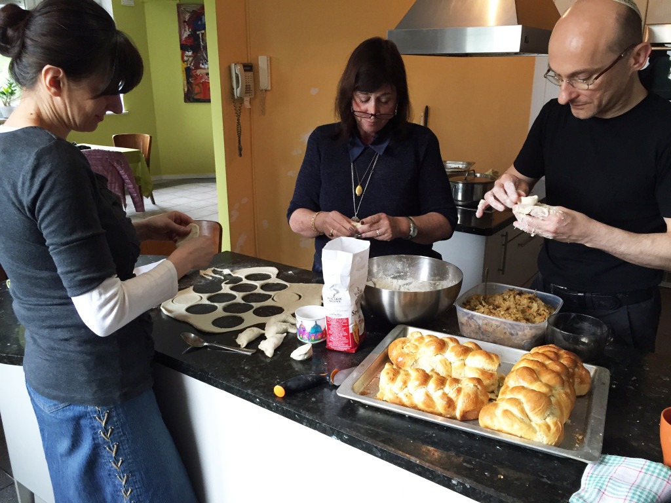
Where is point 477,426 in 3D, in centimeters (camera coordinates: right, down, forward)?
(26, 32, 94)

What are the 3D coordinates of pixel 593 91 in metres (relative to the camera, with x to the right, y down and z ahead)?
(0.69, -0.43, 1.37)

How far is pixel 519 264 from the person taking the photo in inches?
124

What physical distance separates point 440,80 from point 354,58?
8.05ft

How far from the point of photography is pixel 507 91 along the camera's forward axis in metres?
4.09

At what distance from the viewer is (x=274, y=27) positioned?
10.5 ft

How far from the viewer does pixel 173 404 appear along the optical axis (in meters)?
1.35

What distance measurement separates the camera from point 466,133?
4.19m

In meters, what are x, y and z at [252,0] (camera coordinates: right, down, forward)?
(-0.50, -1.50, 3.08)

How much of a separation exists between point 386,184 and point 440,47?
486mm

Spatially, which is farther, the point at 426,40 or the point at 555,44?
the point at 426,40

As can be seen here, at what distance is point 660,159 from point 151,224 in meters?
1.40

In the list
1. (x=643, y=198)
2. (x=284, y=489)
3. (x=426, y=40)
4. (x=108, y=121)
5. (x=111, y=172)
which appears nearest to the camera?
(x=284, y=489)

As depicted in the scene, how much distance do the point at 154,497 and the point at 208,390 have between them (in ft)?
0.86

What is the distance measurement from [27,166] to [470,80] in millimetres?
3728

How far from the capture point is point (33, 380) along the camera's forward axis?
114 cm

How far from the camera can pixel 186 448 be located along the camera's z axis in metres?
1.39

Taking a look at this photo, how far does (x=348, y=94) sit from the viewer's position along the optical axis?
70.3 inches

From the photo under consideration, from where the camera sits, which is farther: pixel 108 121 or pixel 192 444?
pixel 108 121

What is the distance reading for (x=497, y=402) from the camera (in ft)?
3.15

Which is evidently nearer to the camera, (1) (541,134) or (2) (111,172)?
(1) (541,134)

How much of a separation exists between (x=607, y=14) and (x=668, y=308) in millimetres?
3324

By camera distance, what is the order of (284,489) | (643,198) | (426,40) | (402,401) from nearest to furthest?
(402,401), (284,489), (643,198), (426,40)
